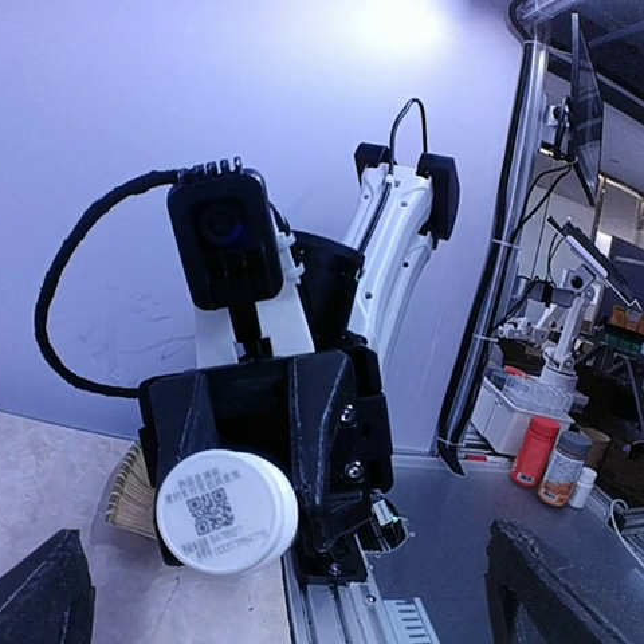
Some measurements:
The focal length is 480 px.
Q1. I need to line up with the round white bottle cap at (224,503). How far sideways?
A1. 1.2cm to the left

